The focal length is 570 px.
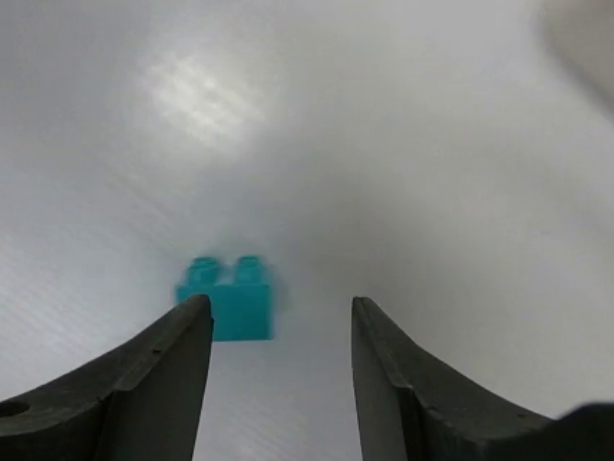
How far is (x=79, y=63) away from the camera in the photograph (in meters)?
0.197

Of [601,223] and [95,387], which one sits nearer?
[95,387]

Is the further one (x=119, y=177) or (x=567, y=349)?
(x=567, y=349)

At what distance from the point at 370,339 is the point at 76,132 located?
143 millimetres

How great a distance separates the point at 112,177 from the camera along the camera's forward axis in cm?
20.3

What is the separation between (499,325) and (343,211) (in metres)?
0.077

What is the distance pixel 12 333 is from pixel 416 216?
15.8 cm

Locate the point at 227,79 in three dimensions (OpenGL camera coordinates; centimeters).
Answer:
(-2.9, 5.4, -20.2)

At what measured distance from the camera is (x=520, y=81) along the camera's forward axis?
21.1cm

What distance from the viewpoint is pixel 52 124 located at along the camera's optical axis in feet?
0.652

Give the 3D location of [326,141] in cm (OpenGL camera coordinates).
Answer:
(0.7, 3.3, -20.8)

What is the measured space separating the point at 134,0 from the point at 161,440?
157 millimetres

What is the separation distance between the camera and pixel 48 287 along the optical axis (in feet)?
0.675

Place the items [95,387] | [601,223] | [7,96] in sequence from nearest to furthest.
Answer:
[95,387], [7,96], [601,223]

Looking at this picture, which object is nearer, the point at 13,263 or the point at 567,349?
the point at 13,263

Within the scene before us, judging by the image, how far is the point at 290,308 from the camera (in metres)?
0.214

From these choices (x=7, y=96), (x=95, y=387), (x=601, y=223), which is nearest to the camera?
(x=95, y=387)

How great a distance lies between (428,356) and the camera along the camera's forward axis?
0.101 meters

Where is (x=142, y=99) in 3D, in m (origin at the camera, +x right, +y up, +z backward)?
(-0.059, 0.047, -0.200)

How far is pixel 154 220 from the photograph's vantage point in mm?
206

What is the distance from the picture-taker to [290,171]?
208 mm

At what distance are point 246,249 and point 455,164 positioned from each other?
0.085 meters

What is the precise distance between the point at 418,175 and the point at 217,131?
76 mm
